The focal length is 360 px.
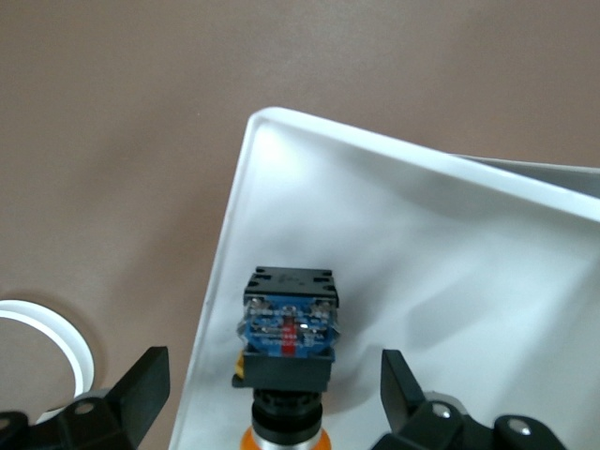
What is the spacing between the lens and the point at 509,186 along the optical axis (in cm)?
12.6

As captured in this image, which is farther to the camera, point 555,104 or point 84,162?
point 84,162

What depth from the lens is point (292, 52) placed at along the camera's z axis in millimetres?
327

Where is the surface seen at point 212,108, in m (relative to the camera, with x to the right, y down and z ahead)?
(-0.085, -0.112, 0.342)

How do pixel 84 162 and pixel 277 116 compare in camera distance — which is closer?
pixel 277 116

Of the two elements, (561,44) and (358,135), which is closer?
(358,135)

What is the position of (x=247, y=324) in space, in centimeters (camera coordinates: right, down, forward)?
(-2.0, 3.7, 13.5)

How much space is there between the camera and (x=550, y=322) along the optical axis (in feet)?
0.506

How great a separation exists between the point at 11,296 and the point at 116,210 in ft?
0.542

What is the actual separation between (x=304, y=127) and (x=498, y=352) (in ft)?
0.435

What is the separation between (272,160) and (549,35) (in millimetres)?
319

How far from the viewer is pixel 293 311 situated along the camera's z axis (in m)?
0.134

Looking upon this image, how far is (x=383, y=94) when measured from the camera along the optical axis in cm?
33.4

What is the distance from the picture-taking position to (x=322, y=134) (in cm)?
14.2

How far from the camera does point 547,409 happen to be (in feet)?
0.520

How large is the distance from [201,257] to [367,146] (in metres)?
0.277

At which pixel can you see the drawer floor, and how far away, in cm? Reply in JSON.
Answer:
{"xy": [422, 243], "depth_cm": 15.9}

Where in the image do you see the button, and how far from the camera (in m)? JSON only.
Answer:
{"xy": [286, 342], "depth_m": 0.134}

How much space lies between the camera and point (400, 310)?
0.168m
